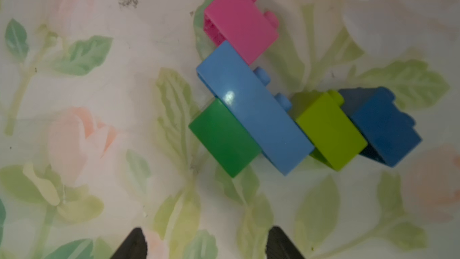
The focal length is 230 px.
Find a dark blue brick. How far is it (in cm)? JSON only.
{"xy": [385, 125], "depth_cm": 11.3}
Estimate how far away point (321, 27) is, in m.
0.139
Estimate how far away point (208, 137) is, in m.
0.118
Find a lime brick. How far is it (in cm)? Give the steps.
Location: (330, 128)
Endpoints: (308, 137), (347, 116)
Apparent span = √((347 - 308)² + (137 - 116)²) = 44 px
True span ≈ 2.2 cm
Distance from the camera = focal length · true span / apparent span = 230 · 2.2 / 44 = 11.5 cm
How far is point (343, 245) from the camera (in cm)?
15.1
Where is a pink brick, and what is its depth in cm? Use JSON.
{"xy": [238, 21], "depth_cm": 11.0}
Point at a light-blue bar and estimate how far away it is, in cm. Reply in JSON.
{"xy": [252, 108], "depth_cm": 11.3}
